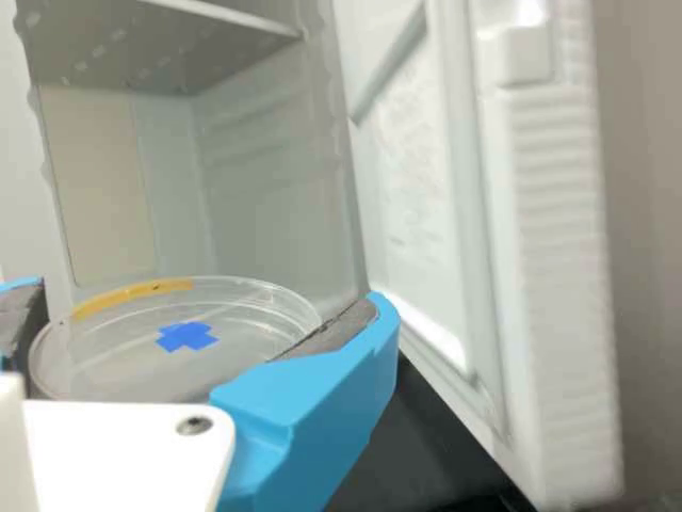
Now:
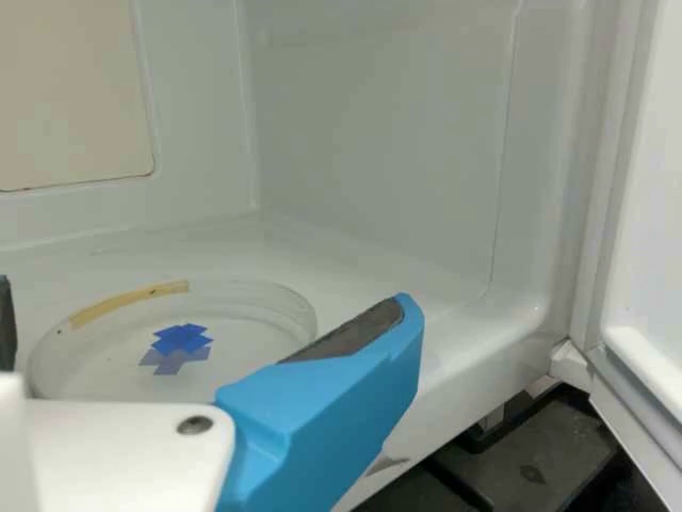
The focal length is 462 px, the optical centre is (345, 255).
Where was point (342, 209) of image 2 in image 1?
[270, 272]
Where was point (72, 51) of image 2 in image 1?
[121, 208]
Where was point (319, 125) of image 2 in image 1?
[253, 231]
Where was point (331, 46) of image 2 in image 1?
[255, 193]
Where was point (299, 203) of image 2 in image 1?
[246, 275]
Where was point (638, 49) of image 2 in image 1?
[356, 189]
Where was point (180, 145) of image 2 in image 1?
[175, 251]
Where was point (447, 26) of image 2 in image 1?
[302, 183]
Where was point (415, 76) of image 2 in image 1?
[293, 203]
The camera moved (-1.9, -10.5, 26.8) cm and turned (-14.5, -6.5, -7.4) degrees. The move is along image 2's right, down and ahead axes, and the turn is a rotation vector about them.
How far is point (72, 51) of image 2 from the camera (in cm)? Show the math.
Same point in image 1: (121, 208)
Lens distortion: small
Corrected for the turn = (121, 208) rotated by (14.5, 6.5, 7.4) degrees = (186, 63)
Disparity in x = 186 - 72 = 114 px
Pixels from centre = 186 - 345 = -159 px
Depth = (focal length * move right - pixels from centre * move ahead) / disparity = (462 * (-1.9) - (-159) * 26.8) / 114 = (-877.8 - (-4261.2)) / 114 = 3383.4 / 114 = 29.7 cm
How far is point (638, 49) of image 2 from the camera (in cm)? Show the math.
Same point in image 1: (356, 189)
Lens distortion: small
Corrected for the turn = (356, 189) rotated by (14.5, 6.5, 7.4) degrees = (429, 67)
Disparity in x = 429 - 638 = -209 px
Pixels from centre = 429 - 345 = 84 px
Depth = (focal length * move right - pixels from centre * move ahead) / disparity = (462 * (-1.9) - 84 * 26.8) / (-209) = (-877.8 - 2251.2) / (-209) = -3129 / (-209) = 15.0 cm
